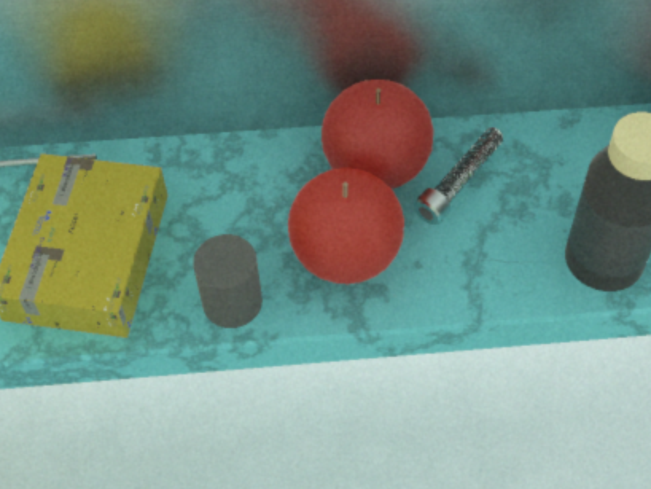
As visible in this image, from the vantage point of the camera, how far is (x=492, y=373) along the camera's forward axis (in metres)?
1.44

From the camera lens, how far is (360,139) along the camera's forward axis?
1.961 feet

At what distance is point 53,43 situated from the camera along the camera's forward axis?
592mm

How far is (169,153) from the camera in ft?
2.16

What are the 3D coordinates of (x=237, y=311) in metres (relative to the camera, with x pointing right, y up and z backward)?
(-0.045, -0.034, -0.582)

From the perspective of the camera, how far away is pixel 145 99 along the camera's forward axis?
2.086 ft

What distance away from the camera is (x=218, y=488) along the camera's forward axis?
53.87 inches

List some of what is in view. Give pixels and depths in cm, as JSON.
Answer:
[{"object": "bottle", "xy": [623, 203], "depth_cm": 53.9}]

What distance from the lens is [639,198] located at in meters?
0.54

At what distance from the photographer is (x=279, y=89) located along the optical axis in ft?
2.09
